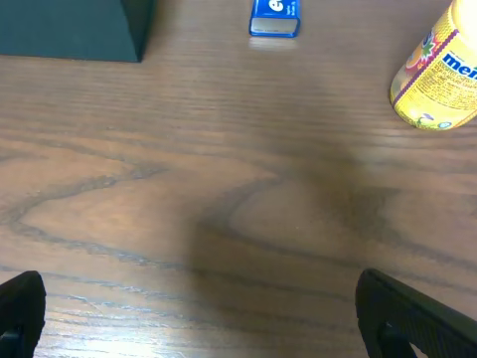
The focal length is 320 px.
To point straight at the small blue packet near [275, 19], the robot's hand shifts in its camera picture up.
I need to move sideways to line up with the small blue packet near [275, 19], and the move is 2.4 inches right.
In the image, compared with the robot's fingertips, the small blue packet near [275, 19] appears higher.
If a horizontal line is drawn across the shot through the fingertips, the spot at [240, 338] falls below it.
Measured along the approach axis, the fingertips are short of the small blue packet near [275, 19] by 8.1 inches.
